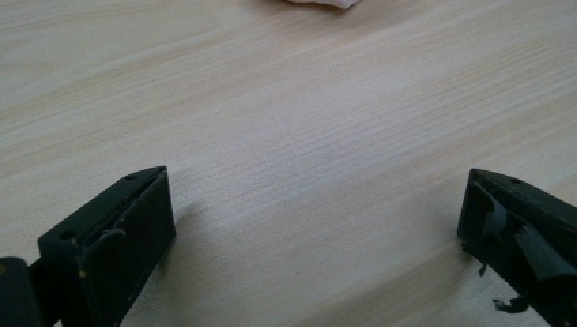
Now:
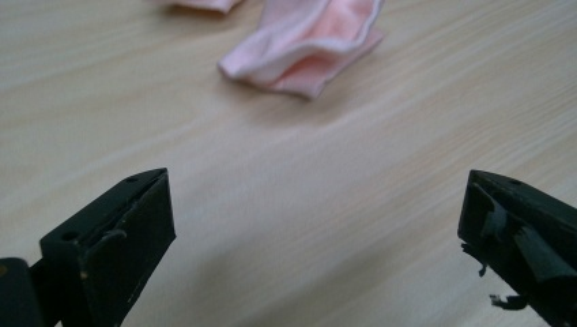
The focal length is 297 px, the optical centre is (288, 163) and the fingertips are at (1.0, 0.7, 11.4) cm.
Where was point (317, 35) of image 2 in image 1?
out of view
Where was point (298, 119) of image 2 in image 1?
[327, 32]
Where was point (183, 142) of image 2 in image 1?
[203, 47]
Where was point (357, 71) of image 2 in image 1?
out of view
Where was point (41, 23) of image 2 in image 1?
out of view
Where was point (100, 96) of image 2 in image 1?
[125, 3]
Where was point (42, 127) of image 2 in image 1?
[67, 28]
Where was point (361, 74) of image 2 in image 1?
out of view
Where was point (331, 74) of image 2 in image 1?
out of view
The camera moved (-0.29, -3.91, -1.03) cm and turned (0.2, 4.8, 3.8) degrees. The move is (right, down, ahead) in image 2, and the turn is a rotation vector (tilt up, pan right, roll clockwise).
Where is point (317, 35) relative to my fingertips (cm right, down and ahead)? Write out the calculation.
Match in image 1: out of view, so can't triangulate
Depth ≈ 14.8 cm
Right of the camera = (x − centre x) × depth / focal length = (317 − 288) × 14.8 / 297 = 1.4 cm
Down from the camera = (y − centre y) × depth / focal length = (35 − 163) × 14.8 / 297 = -6.4 cm
From the fingertips = (right, down, depth) − fingertips = (1.4, -6.4, 14.8) − (1.0, 0.7, 11.4) = (0.4, -7.1, 3.4) cm
Would closing now pinch that exact spot? no
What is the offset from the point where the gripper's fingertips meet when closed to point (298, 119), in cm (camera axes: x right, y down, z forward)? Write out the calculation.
Match in image 1: (327, 32)
Lens distortion: small
Corrected for the turn = (327, 32) rotated by (-0.2, -4.8, -3.8) degrees = (293, 33)
Parallax in y = 33 − 119 = -86 px
Pixels from centre = 33 − 163 = -130 px
Depth = (focal length × move down − pixels from centre × move ahead) / parallax = (297 × (-3.91) − (-130) × (-1.03)) / (-86) = (-1161.27 − 133.9) / (-86) = -1295.17 / (-86) = 15.1 cm
Right of the camera = (x − centre x) × depth / focal length = (298 − 288) × 15.1 / 297 = 0.5 cm
Down from the camera = (y − centre y) × depth / focal length = (119 − 163) × 15.1 / 297 = -2.2 cm
From the fingertips = (right, down, depth) − fingertips = (0.5, -2.2, 15.1) − (1.0, 0.7, 11.4) = (-0.5, -2.9, 3.7) cm
Would closing now pinch that exact spot? no
